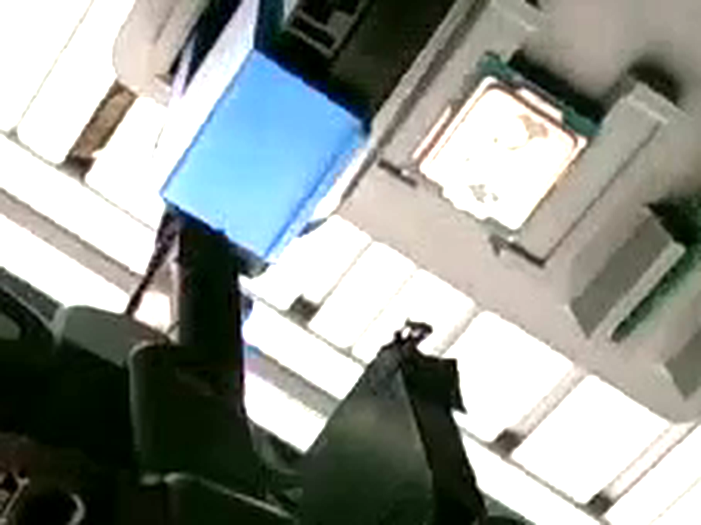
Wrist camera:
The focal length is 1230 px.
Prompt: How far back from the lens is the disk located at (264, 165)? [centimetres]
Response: 18.0

